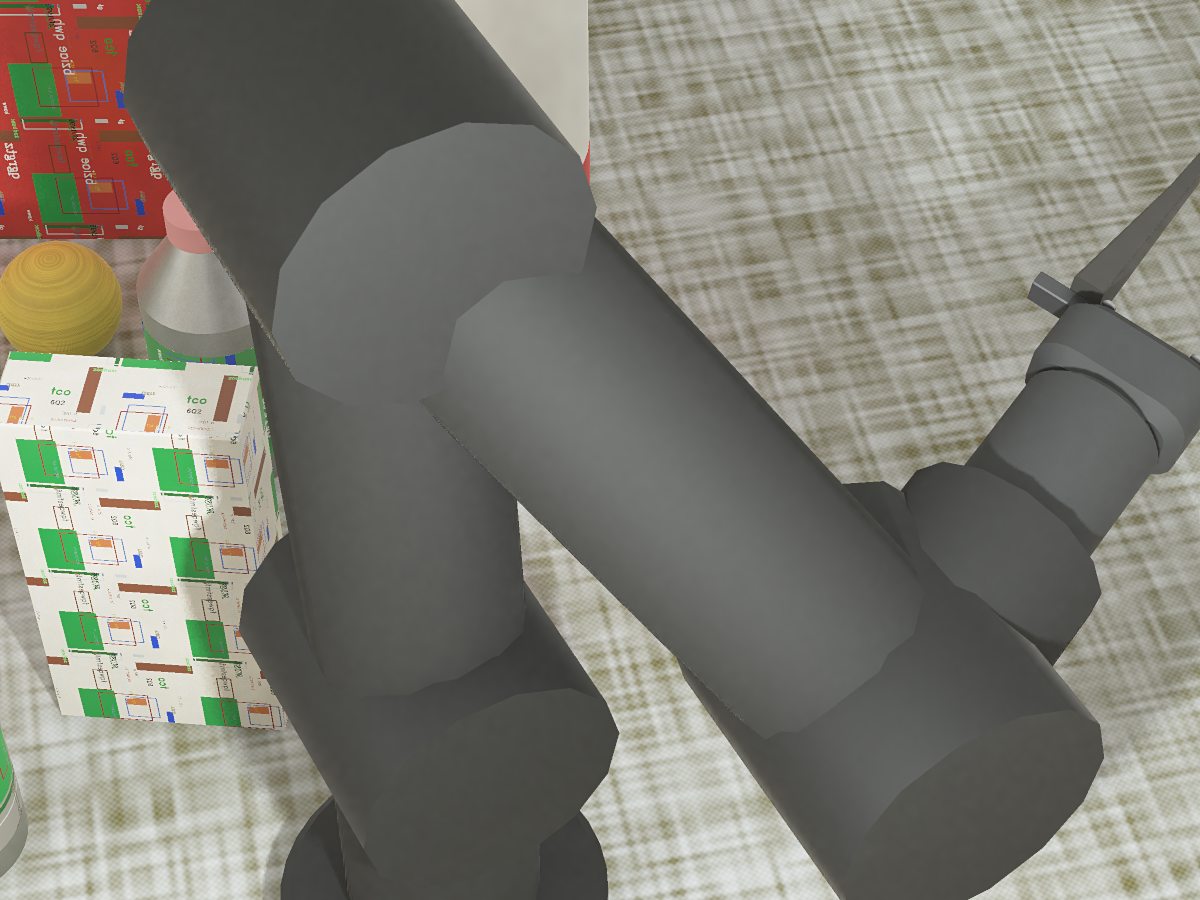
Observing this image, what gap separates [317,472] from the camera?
783 millimetres

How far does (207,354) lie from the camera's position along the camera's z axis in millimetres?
1118

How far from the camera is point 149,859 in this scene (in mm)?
1054

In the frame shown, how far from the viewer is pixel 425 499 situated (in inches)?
30.98

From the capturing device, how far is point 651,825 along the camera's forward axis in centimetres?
106.4

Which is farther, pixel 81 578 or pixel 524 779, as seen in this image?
pixel 81 578

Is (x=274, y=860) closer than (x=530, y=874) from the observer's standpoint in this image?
No

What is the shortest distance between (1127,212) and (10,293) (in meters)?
0.530

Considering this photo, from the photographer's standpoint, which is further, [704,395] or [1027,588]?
[1027,588]

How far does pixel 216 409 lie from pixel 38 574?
116 millimetres

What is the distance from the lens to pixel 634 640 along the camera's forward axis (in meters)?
1.125

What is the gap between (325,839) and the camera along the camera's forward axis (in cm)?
101.8

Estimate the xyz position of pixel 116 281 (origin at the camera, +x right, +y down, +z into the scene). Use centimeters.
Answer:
(-22.0, -7.7, 121.8)

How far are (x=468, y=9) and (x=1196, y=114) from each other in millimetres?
484

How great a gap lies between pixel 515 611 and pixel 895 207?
499 mm

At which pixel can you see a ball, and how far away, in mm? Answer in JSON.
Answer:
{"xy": [59, 300], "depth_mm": 1192}

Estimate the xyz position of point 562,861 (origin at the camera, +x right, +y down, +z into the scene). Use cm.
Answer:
(-1.4, 15.5, 101.1)

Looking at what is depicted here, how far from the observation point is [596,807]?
1069 millimetres
